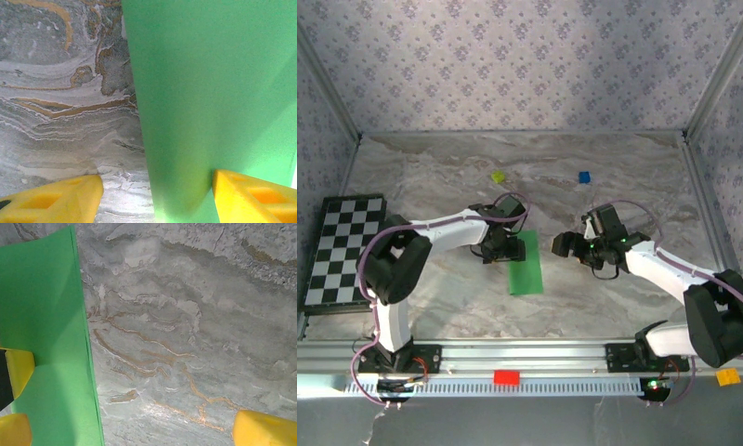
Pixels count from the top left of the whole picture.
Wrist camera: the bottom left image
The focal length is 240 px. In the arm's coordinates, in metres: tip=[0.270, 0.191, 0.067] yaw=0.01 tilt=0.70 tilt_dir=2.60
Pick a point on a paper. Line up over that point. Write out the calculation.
Paper: at (51, 387)
Where the gripper would land: (185, 386)
Error right in the picture ≈ -0.118 m
Error up in the picture ≈ -0.021 m
Picture right, in the arm's axes = (cos(yaw), sin(yaw)) = (cos(0.01), sin(0.01)) = (1.000, 0.010)
Picture up, in the arm's axes = (-sin(yaw), cos(yaw)) = (-0.010, 1.000)
Move = error right · picture right + error up · picture up = -0.118 · (1.000, 0.010) + (-0.021) · (-0.010, 1.000) = (-0.118, -0.022) m
New position = tip + move = (0.270, 0.191) + (-0.118, -0.022) = (0.152, 0.169) m
Distance to move = √((-0.118)² + (-0.022)²) = 0.120 m
Lined up before the move (within 0.02 m)? 0.120 ≥ 0.02, so no
